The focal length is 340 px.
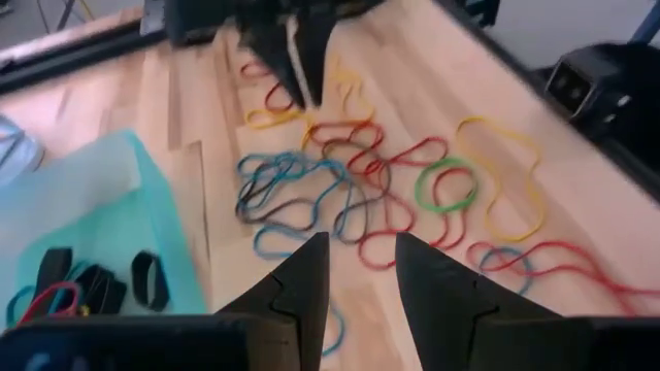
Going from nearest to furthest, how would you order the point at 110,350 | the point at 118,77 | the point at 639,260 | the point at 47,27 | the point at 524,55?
the point at 110,350, the point at 639,260, the point at 524,55, the point at 118,77, the point at 47,27

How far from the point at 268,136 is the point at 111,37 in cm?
42.6

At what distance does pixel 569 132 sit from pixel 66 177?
49.3cm

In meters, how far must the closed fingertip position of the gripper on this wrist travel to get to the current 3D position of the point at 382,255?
0.17

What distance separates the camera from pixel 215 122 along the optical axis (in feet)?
1.36

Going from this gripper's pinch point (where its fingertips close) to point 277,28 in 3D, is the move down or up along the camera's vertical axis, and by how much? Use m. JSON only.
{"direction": "up", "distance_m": 0.144}

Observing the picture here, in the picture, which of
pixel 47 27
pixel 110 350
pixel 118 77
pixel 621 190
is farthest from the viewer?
pixel 47 27

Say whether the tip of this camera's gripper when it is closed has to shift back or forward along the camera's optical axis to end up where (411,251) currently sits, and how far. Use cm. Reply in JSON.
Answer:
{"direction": "back", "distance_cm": 2.0}

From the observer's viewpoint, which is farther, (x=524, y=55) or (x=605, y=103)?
(x=524, y=55)

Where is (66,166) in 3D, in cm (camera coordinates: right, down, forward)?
(-26.2, -2.2, 32.5)

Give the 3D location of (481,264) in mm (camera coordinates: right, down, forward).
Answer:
(114, 58, 257)

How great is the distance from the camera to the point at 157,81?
495 mm

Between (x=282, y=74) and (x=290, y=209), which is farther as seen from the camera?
(x=290, y=209)

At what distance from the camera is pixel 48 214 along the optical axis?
34.9cm

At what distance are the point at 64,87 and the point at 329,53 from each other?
0.44 meters

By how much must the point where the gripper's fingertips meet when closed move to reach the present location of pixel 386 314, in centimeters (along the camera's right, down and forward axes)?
(3.0, 7.5, 13.9)

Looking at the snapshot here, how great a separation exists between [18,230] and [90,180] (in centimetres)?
9.0

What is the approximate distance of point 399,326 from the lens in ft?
0.80

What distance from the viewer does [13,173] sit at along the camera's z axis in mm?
413

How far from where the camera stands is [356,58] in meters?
0.44

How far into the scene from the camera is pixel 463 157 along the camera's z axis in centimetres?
31.7

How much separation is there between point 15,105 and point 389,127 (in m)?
0.60

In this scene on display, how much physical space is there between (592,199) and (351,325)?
0.723 ft

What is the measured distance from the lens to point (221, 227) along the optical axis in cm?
32.2

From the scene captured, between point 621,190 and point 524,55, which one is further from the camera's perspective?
point 524,55

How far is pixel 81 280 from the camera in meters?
0.29

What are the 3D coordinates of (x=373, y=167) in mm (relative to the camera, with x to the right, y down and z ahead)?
(40, -21, 329)
